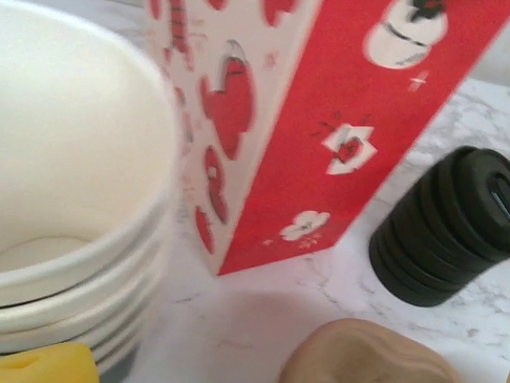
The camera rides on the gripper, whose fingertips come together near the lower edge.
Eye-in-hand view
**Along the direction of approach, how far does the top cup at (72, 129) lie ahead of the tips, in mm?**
71 mm

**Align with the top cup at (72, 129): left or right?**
Left

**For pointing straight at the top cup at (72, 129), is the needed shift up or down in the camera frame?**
Up

